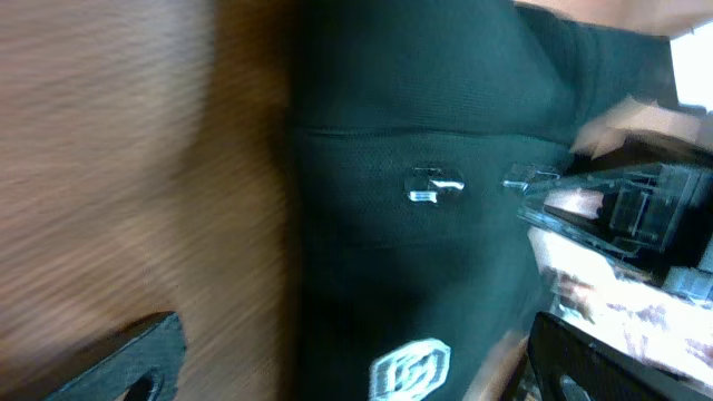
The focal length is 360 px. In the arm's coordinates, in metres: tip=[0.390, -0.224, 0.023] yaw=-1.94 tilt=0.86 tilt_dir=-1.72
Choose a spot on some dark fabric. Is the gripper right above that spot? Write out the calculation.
Dark fabric: pixel (384, 51)
Where the gripper would land: (267, 280)
Offset right in the picture ≈ 0.015 m
Offset up in the picture ≈ 0.070 m
Picture right, in the arm's axes = (cos(yaw), sin(yaw)) = (cos(-1.94), sin(-1.94)) = (-0.361, -0.933)
Picture up, in the arm's axes = (-sin(yaw), cos(yaw)) = (0.933, -0.361)
Move = offset right × picture right + offset up × picture up = 0.015 × (-0.361, -0.933) + 0.070 × (0.933, -0.361) = (0.060, -0.039) m
Target = tip + move = (0.390, -0.224) + (0.060, -0.039) = (0.450, -0.263) m
Distance to move = √(0.060² + (-0.039)²) = 0.072 m
Lined up (within 0.02 m)? 0.072 ≥ 0.02, so no
